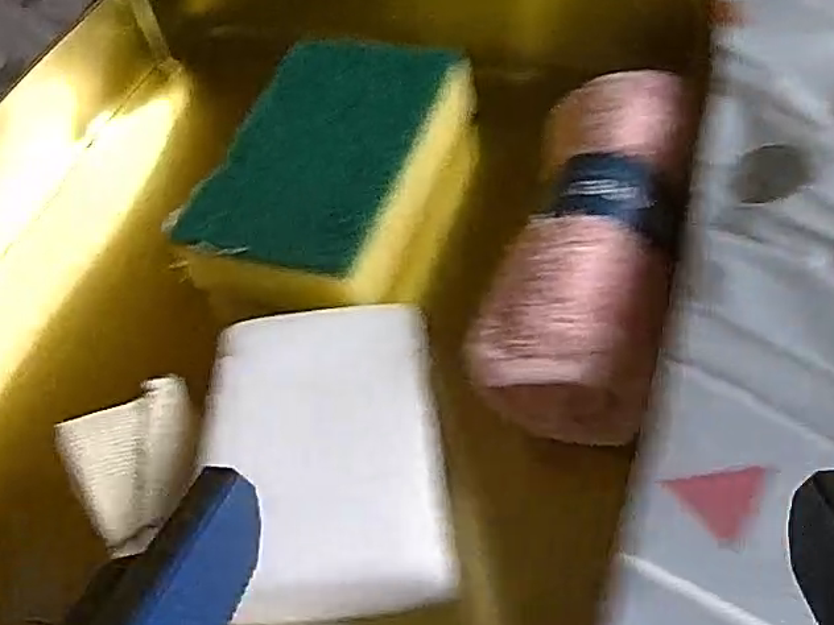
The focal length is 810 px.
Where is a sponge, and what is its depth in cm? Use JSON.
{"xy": [333, 195], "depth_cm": 24.7}
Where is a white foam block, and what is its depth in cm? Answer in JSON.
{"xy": [318, 404], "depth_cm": 19.8}
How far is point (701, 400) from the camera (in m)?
0.227
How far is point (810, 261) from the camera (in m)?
0.254
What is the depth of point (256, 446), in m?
0.184
